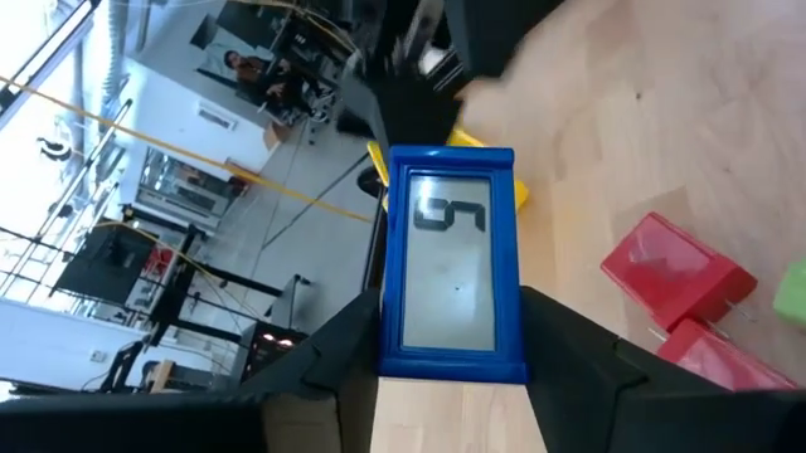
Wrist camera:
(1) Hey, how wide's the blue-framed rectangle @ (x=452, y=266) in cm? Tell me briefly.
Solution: Around 3 cm across.
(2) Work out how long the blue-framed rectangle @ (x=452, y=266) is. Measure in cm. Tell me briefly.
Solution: Approximately 6 cm.
